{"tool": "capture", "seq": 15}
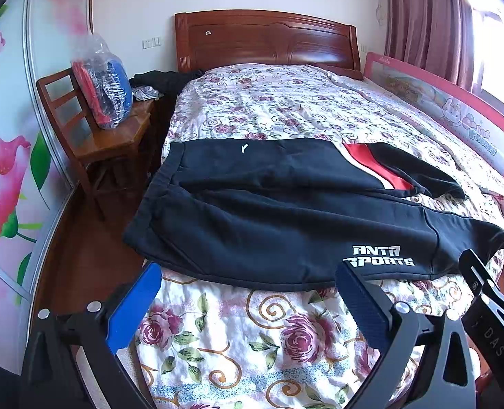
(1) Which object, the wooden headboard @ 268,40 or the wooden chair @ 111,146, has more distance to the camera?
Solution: wooden headboard
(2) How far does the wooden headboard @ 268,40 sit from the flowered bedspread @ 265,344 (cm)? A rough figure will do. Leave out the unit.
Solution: 203
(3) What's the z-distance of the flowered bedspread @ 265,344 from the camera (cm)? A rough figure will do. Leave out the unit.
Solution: 20
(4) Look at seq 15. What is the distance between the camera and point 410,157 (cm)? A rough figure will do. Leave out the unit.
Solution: 45
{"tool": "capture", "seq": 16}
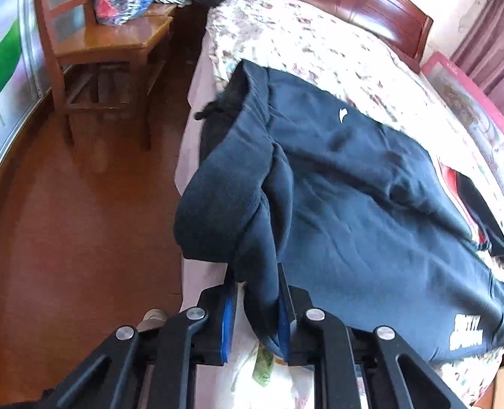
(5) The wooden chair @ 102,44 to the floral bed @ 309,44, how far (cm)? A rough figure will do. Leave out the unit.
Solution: 64
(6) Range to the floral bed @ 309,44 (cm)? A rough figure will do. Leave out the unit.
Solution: 59
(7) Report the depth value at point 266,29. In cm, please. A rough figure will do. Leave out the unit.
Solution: 52
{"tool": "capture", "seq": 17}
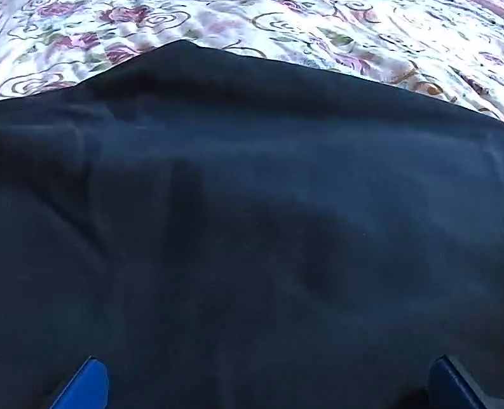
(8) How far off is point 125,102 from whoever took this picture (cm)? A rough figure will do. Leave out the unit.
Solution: 22
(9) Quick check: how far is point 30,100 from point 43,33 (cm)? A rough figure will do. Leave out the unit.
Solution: 23
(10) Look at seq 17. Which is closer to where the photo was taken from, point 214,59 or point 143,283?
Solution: point 143,283
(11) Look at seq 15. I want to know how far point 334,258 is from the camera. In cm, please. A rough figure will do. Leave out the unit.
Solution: 28
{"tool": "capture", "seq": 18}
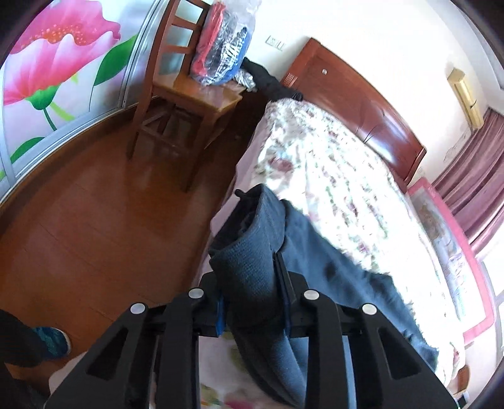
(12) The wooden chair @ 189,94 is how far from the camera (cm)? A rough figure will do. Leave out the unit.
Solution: 59
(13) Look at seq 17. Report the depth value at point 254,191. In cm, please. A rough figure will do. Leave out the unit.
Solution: 17
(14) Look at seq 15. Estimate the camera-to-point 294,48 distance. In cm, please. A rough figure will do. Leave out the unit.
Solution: 152
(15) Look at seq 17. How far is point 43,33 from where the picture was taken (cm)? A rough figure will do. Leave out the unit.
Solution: 37
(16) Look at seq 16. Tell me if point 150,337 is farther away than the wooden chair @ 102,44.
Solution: Nope.
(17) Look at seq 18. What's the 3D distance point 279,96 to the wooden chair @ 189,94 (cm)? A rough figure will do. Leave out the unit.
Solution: 74
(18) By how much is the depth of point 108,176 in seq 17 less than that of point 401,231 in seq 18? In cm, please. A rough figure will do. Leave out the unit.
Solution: 42
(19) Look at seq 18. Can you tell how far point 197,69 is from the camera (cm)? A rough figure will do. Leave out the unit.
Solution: 72
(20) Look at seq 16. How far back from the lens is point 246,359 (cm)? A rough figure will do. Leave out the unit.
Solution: 12
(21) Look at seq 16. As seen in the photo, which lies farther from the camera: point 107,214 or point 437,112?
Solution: point 437,112
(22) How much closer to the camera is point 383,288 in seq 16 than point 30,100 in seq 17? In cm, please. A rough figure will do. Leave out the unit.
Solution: 3
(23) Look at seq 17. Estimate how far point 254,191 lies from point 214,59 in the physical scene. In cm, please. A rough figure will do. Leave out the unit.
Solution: 11
